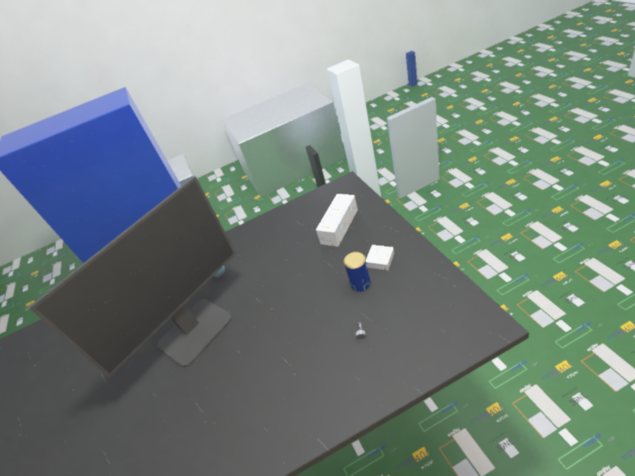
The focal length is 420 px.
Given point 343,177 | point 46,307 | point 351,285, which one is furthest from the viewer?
point 343,177

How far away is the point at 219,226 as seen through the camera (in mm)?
1323

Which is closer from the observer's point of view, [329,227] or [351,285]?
[351,285]

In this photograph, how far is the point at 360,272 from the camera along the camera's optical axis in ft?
4.143

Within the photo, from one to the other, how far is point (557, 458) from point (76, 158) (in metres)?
2.471

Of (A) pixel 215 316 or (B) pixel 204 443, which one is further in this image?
(A) pixel 215 316

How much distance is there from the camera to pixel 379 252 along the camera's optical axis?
1.392m

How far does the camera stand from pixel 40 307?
960 mm

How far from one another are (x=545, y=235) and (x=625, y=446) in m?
1.207

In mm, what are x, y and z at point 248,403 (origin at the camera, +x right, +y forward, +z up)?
(-189, 1140, -453)

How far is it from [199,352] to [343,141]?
195.4 centimetres

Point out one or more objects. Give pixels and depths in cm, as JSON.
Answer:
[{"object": "can", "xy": [357, 272], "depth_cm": 125.9}, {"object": "box", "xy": [380, 257], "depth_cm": 137.4}, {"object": "monitor", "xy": [145, 286], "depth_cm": 116.6}]

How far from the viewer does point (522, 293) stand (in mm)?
2262

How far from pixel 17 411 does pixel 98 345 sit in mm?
492

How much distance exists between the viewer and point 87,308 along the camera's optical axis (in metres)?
1.052

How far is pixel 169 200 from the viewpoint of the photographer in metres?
1.152

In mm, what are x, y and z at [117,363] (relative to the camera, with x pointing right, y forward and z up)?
(-563, 1164, -353)

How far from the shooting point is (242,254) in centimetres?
159.5
